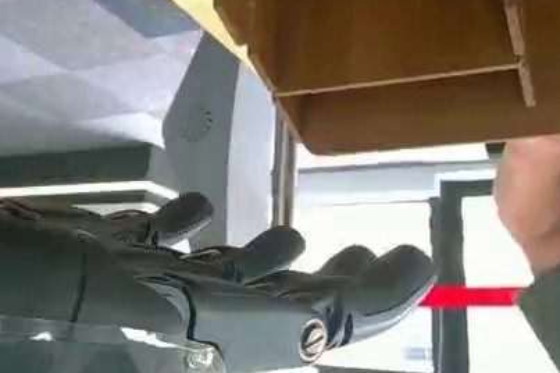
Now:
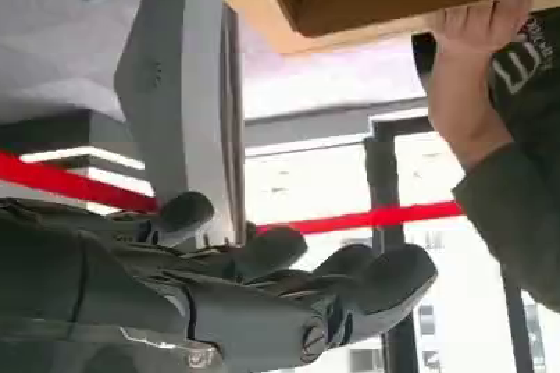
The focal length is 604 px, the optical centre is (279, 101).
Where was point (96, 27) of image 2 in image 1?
[160, 65]
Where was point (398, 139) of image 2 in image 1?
[466, 201]
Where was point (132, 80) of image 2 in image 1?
[181, 126]
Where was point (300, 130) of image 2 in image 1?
[362, 182]
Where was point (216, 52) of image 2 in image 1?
[271, 103]
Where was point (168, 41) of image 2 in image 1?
[221, 89]
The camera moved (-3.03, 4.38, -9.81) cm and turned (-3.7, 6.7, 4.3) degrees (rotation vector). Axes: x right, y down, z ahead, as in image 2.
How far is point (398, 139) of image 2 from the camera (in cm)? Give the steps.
In image 1: (466, 201)
Lens distortion: small
With the camera's turn undone = (466, 201) rotated by (3.7, -6.7, -4.3) degrees = (395, 148)
Shift in y = 148 − 139 = 9 px, too small to triangulate
Depth by eye ≈ 361.7 cm
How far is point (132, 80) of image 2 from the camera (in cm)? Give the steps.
In image 1: (181, 126)
Lens distortion: small
With the camera's turn undone = (181, 126) rotated by (3.7, -6.7, -4.3) degrees = (108, 97)
Shift in x = 108 − 132 = -24 px
Pixels from centre = 108 − 279 = -171 px
Depth = (focal length × move right − pixels from centre × move ahead) ÷ shift = (604 × (-3.03) − (-171) × (-9.81)) ÷ (-24) = (-1830.12 − 1677.51) ÷ (-24) = -3507.63 ÷ (-24) = 146.2 cm
